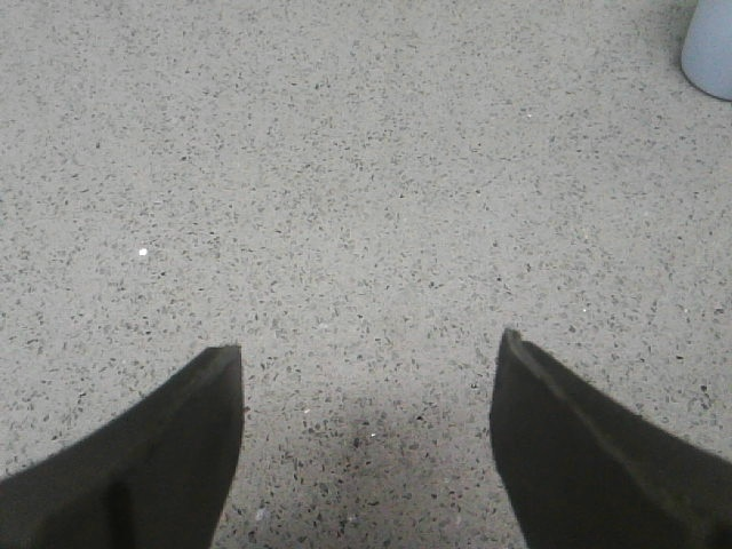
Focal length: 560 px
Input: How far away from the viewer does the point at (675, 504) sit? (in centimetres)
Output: 6.3 centimetres
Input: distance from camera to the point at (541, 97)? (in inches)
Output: 13.2 inches
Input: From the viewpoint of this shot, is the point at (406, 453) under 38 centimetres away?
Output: yes
